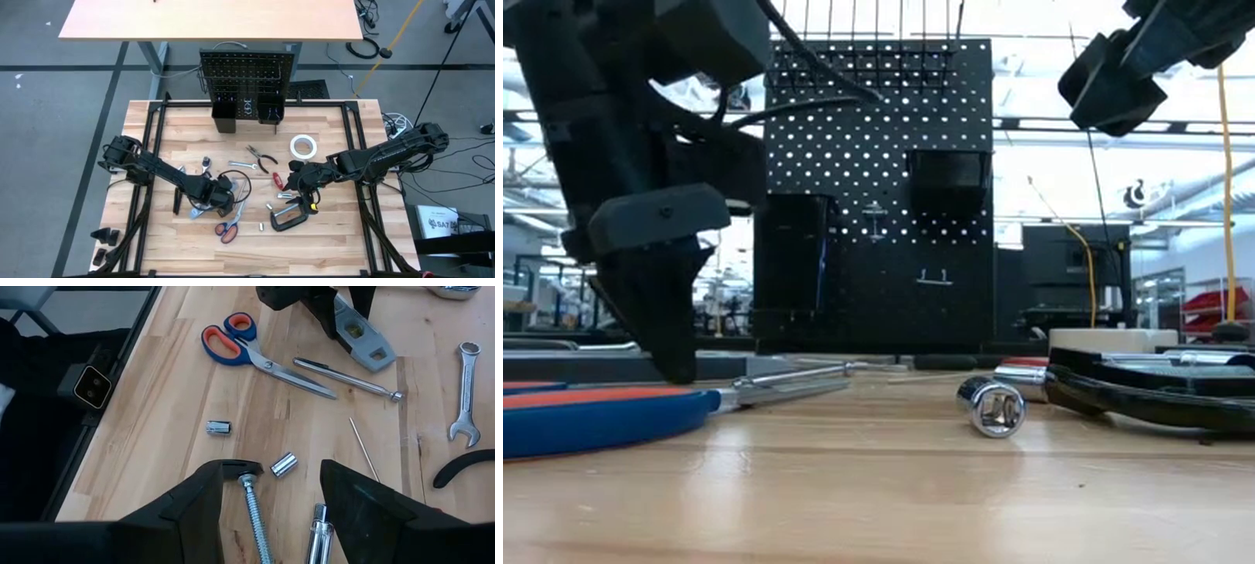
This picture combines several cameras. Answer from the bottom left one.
Give me the side offset to the wrench at <466, 390>, measured from the fingertips. -> 22 cm right
Along the gripper's pointing direction, how far is the fingertip plane from the wrench at <466, 390>? -> 17 cm
